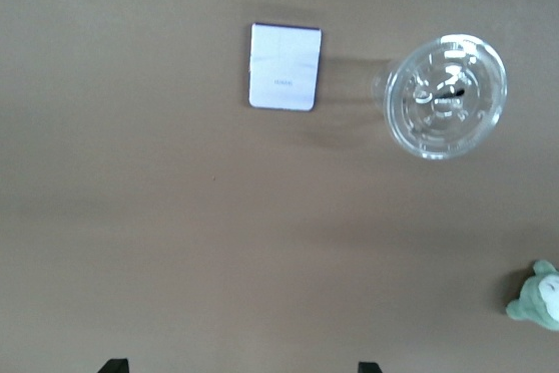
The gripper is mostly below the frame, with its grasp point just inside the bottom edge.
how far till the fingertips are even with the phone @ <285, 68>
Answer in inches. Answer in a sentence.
The gripper's remaining advance to be level with the phone @ <285, 68> is 11.5 inches.
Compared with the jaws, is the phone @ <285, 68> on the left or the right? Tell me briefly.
The phone @ <285, 68> is positioned to the gripper's right.
